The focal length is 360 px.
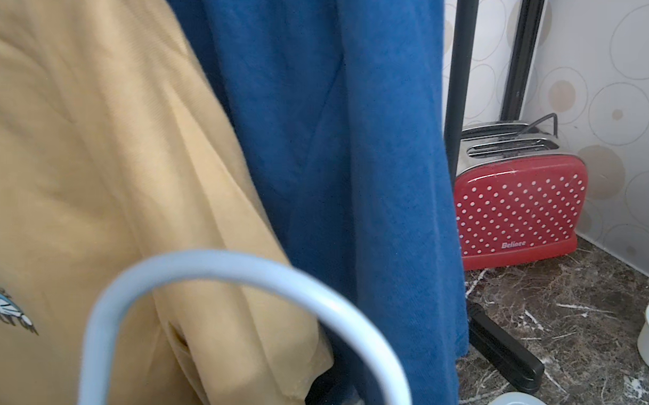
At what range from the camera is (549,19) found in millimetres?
657

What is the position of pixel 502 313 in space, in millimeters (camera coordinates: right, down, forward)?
(288, 167, 535)

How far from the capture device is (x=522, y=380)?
432 millimetres

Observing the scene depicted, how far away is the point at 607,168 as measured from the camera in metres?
0.627

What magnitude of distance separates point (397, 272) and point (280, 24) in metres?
0.096

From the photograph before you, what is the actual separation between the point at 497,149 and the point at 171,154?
54.9 centimetres

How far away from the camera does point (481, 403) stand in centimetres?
43.4

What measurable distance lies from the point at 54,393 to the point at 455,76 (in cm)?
42.6

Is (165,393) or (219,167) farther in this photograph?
(165,393)

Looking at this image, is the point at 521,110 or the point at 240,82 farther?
the point at 521,110

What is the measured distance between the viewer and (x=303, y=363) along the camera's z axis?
192mm

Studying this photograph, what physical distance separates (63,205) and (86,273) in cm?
3.4

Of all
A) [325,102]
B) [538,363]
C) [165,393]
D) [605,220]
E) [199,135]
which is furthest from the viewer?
[605,220]

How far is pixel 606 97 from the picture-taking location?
0.596 meters

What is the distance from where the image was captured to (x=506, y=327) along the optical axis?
51.6 centimetres

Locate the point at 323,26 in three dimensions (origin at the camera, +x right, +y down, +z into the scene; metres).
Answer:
(0.001, -0.058, 0.130)

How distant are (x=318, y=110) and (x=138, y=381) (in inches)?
7.55

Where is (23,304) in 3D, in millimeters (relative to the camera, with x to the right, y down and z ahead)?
(-146, 48, 196)

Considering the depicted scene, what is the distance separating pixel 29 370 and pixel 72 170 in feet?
0.513

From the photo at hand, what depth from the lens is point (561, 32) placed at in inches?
25.29

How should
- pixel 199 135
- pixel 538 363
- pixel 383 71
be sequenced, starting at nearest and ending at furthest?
pixel 383 71, pixel 199 135, pixel 538 363

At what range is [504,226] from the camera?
0.560m

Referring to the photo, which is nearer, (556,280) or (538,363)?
(538,363)
